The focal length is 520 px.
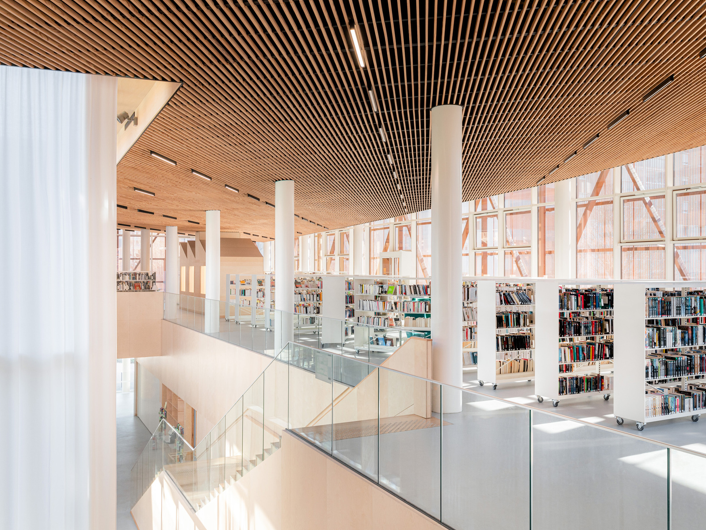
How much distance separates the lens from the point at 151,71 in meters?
5.08

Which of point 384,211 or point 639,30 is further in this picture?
point 384,211

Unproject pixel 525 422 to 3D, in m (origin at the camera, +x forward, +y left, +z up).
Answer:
(2.94, -1.00, -0.91)

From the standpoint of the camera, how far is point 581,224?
46.9 feet

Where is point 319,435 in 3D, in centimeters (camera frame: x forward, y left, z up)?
(495, 31, -161)

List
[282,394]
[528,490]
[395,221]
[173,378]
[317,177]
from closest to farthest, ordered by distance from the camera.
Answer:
[528,490] → [282,394] → [317,177] → [173,378] → [395,221]

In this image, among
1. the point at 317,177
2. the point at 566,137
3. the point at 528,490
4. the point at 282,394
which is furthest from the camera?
the point at 317,177

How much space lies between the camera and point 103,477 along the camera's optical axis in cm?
464

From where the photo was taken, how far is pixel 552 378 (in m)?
7.29

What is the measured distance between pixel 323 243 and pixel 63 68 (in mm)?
24961

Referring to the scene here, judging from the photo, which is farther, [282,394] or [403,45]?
[282,394]

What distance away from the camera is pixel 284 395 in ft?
18.7

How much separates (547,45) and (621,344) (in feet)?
12.6

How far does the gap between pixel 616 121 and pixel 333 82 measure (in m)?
4.12

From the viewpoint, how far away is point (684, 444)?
212 inches

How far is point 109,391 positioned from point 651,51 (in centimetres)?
588

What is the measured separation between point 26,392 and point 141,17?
3122mm

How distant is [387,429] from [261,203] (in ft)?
37.9

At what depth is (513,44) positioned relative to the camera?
4.82 m

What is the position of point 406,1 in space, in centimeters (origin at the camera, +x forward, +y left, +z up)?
(406, -43, 208)

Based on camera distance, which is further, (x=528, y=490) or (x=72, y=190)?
(x=72, y=190)

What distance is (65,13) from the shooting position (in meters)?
3.91

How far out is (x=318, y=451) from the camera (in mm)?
4803
